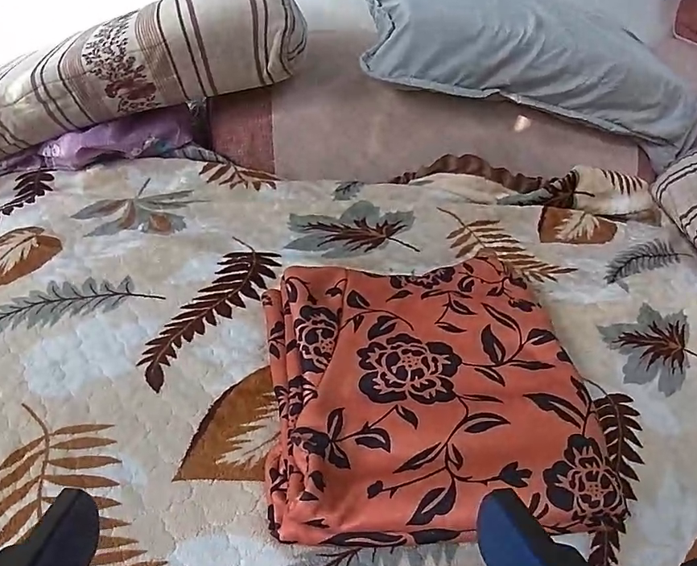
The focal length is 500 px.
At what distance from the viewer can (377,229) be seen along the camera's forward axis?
1.799 feet

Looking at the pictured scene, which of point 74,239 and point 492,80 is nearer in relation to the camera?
point 74,239

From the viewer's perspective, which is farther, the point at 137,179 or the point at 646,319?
the point at 137,179

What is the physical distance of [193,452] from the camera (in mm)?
298

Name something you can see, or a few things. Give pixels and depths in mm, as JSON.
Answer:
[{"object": "grey pillow", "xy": [520, 52], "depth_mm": 648}, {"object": "leaf-patterned blanket", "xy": [29, 366], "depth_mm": 349}, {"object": "striped bolster", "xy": [78, 85], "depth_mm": 567}]

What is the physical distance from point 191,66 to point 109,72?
4.42 inches

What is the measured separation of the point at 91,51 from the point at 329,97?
351 millimetres

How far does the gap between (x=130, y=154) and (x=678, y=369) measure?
751 mm

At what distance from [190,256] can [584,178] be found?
0.571 m

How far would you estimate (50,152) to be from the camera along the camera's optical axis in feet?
2.169

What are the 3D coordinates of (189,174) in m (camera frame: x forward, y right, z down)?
(0.635, -0.210, -0.152)

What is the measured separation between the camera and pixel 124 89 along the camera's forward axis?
1.957ft

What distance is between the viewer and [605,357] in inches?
15.79

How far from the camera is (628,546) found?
253mm

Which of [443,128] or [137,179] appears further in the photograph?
[443,128]

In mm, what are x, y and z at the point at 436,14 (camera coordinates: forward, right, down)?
(631, 136, -389)

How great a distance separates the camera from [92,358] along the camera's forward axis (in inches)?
14.31

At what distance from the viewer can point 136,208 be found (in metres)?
0.563
